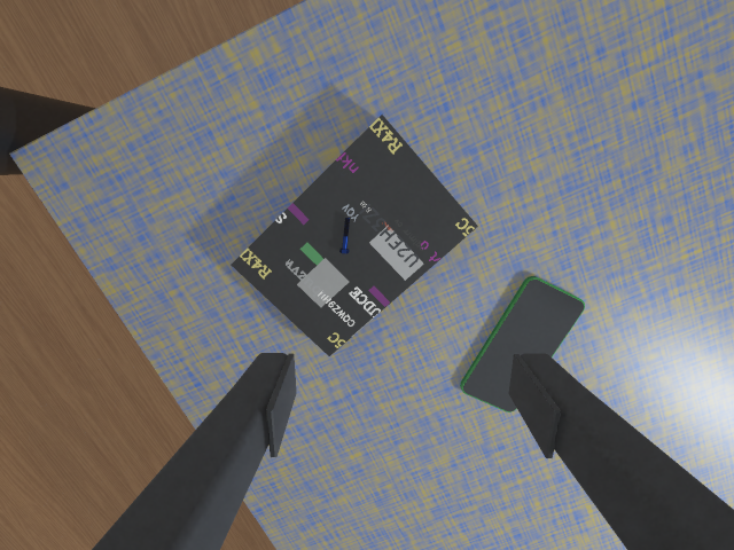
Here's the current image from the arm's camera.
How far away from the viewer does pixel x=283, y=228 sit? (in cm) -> 37.0 cm.
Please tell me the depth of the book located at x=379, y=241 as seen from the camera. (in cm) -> It's 37.5 cm away.
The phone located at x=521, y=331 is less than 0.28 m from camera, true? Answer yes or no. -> No.
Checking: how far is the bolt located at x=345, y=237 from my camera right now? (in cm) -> Looks like 36.7 cm.
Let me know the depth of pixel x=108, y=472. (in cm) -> Pixel x=108, y=472 sits about 121.3 cm away.
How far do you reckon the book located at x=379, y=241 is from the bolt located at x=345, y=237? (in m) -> That's roughly 0.033 m.
